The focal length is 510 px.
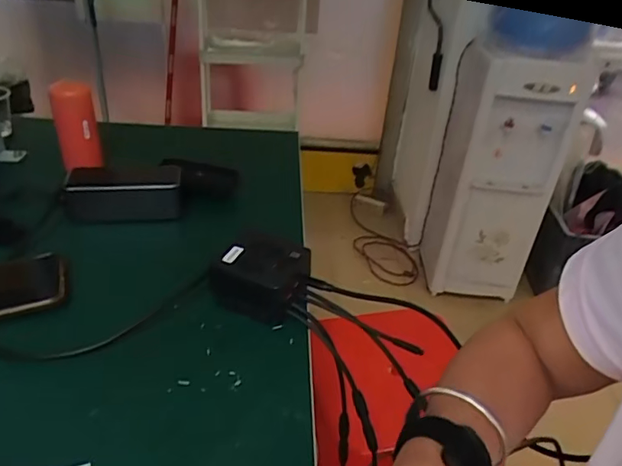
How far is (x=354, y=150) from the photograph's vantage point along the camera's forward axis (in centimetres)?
265.5

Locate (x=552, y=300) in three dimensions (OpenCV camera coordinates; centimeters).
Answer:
(17.4, 4.9, 36.7)

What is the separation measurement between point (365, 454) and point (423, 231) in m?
1.483

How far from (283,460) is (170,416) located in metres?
0.095

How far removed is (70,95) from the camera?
2.083 feet

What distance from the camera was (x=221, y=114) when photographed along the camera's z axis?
97.52 inches

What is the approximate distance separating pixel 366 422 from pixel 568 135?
1.349 meters

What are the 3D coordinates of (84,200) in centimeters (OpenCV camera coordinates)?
(-26.4, -3.8, 59.6)

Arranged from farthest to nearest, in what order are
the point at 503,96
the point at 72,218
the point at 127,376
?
the point at 503,96 > the point at 72,218 > the point at 127,376

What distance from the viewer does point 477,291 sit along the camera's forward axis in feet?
6.087

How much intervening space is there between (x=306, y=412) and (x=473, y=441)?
155 mm

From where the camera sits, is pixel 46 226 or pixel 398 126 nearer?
pixel 46 226

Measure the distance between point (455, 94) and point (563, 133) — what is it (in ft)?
1.358

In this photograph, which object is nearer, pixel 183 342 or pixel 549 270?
pixel 183 342

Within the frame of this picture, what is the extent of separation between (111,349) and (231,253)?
137 millimetres

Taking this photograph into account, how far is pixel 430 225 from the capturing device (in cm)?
208.3

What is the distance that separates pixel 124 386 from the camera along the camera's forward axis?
0.415 metres

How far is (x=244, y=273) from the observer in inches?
18.82

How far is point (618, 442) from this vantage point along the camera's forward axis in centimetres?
26.8

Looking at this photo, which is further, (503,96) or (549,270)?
(549,270)

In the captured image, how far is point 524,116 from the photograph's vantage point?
1.499 metres

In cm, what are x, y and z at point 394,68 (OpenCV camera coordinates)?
(40.3, -79.3, 246.3)

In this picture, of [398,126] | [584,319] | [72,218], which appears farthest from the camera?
[398,126]
